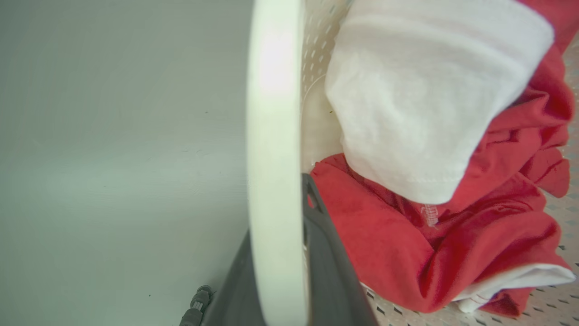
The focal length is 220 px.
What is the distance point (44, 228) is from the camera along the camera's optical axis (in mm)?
305

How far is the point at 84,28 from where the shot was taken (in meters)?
0.32

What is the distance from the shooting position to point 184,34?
0.33 metres

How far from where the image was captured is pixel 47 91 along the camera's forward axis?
0.31 meters

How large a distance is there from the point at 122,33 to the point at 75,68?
0.09 metres

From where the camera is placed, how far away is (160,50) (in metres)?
0.33

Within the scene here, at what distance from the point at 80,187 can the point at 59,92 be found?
146 mm

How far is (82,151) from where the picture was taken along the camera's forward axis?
1.026 ft

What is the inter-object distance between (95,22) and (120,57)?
0.07 meters

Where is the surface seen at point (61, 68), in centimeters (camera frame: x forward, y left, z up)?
(31.2, 34.6, 16.0)

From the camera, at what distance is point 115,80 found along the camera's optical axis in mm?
320

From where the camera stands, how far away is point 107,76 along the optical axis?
1.048ft

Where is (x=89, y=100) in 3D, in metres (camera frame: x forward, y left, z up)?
(0.315, 0.298, 0.109)

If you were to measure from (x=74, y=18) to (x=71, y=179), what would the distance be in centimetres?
24.8
